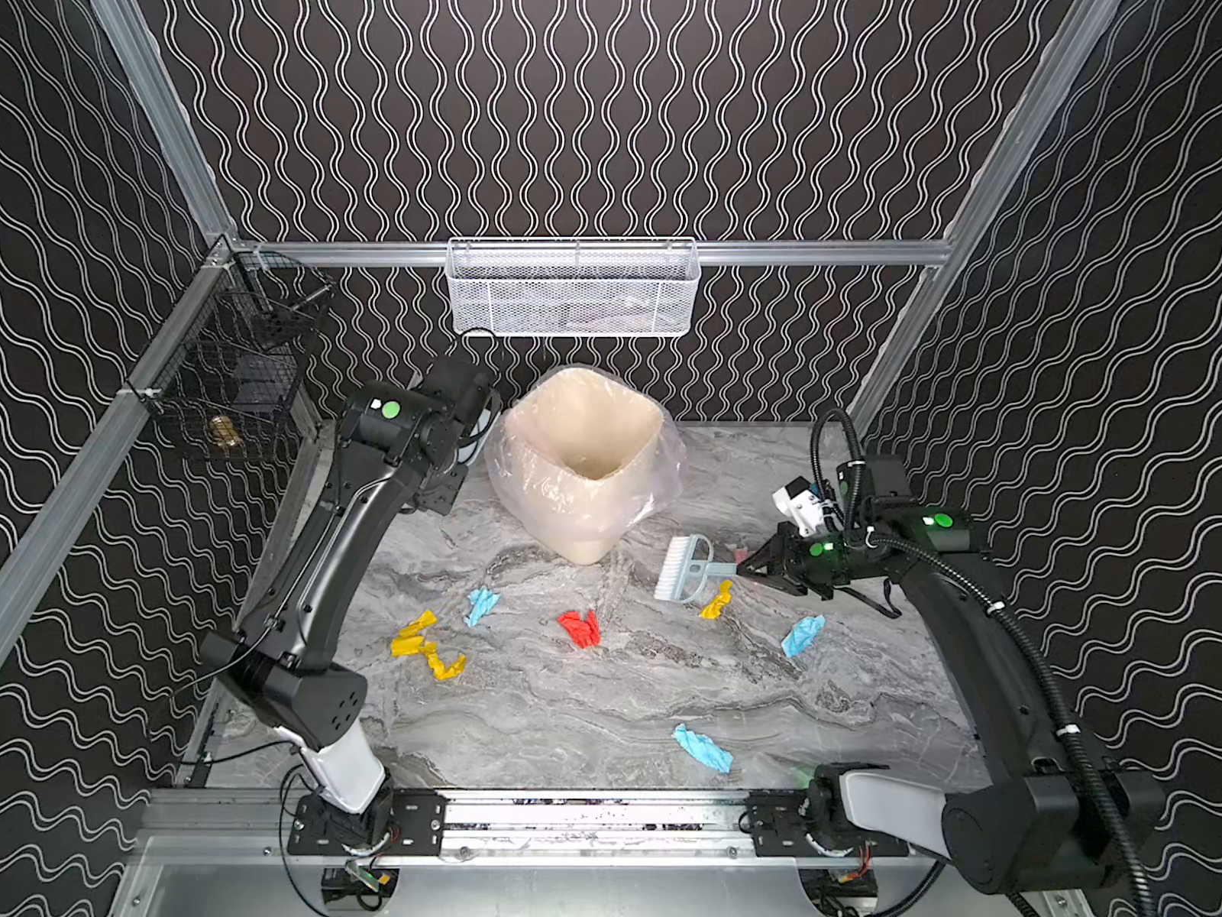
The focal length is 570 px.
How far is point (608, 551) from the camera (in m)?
1.016
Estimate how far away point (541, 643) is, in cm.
92.4
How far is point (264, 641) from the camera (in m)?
0.430
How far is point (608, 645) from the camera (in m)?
0.922
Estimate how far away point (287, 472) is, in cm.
119.0
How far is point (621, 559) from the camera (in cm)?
102.2
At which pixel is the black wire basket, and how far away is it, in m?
(227, 375), 0.945 m
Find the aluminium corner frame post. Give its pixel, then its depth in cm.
(165, 104), 76.9 cm
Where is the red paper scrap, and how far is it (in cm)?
(584, 630), 91.3 cm
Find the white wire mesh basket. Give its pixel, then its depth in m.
(603, 288), 1.041 m
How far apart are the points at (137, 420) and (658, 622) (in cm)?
79.6
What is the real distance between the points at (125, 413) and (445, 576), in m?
0.514
